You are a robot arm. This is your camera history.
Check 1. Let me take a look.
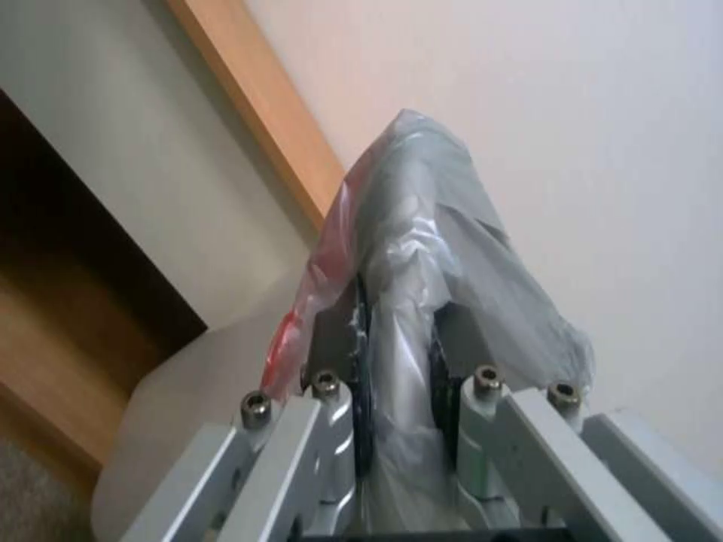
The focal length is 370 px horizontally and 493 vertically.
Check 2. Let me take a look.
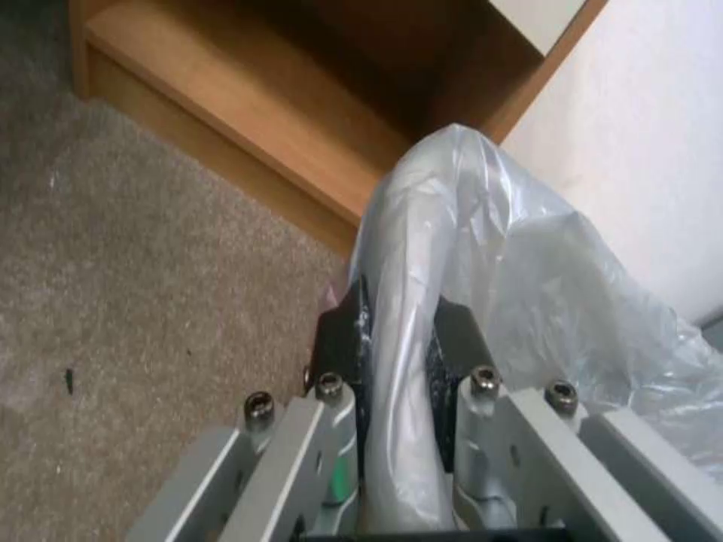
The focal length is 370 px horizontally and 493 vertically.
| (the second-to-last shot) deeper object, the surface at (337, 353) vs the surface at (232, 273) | surface at (232, 273) |
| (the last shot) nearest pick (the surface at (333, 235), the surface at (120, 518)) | surface at (120, 518) |
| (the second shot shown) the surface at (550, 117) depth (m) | 0.683 |
